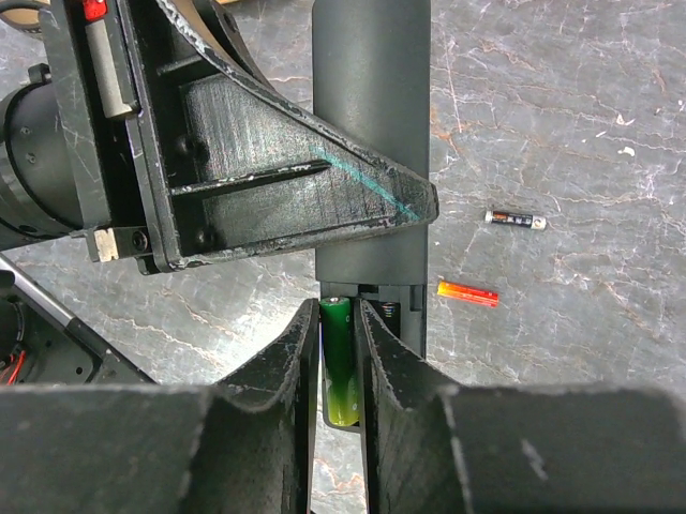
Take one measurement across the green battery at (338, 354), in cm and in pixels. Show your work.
Physical size ≈ 4.5 cm
Edge pixels: (334, 297), (344, 425)
Size in the image = sqrt((344 - 334)^2 + (425 - 297)^2) = 128 px
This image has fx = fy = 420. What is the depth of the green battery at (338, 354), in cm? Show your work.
Distance = focal length * physical size / size in the image = 420 * 4.5 / 128 = 14.8 cm
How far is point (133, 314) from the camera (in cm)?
35.8
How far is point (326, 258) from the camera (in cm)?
14.2
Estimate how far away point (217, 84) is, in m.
0.134
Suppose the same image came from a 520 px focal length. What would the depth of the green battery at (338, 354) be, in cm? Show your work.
Distance = focal length * physical size / size in the image = 520 * 4.5 / 128 = 18.3 cm
